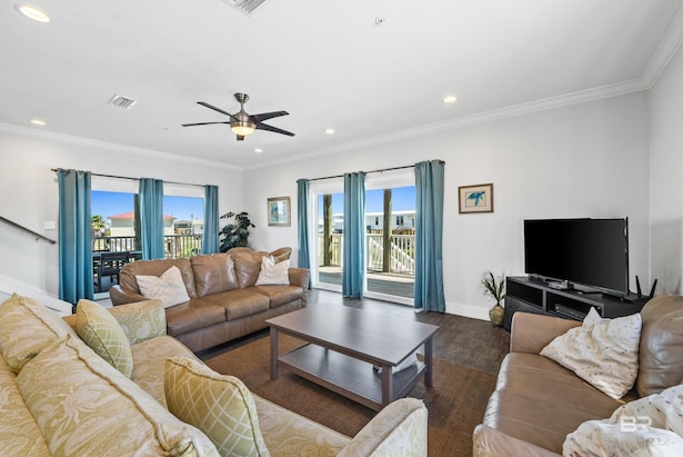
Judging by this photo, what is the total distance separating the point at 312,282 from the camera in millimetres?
5803

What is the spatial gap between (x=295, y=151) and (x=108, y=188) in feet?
10.5

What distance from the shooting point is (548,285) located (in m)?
3.05

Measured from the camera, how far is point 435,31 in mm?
2156

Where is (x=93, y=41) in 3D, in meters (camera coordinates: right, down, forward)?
(-1.86, -1.40, 2.19)

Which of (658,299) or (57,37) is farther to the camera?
(57,37)

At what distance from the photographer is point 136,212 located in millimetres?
5294

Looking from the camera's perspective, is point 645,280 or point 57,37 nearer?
point 57,37

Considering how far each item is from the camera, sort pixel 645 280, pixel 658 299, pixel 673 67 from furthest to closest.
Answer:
pixel 645 280 → pixel 673 67 → pixel 658 299

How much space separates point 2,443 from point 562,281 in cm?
391

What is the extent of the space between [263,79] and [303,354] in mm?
2559

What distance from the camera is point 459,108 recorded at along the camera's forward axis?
3.58 m

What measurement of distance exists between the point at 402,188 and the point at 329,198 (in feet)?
6.55

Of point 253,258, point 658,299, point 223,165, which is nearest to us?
point 658,299

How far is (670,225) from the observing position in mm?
2449

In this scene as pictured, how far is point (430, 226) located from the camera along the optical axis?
4185mm

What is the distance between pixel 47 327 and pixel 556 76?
4198mm

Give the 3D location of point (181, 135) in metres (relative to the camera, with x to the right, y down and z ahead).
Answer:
(-2.43, -1.42, 4.45)

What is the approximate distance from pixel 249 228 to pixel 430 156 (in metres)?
4.36

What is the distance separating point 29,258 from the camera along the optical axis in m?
4.11

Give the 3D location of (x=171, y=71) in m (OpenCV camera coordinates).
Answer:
(-1.54, -1.41, 2.64)

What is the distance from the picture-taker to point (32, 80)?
2.74 metres

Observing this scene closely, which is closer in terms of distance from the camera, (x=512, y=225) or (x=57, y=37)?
(x=57, y=37)
